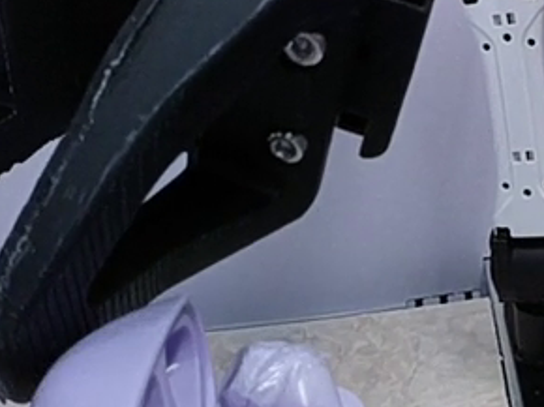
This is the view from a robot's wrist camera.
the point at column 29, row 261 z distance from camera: 71 mm
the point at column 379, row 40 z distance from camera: 116 mm
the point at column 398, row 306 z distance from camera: 826 mm
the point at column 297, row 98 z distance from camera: 110 mm
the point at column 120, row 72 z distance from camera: 78 mm
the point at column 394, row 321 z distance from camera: 708 mm
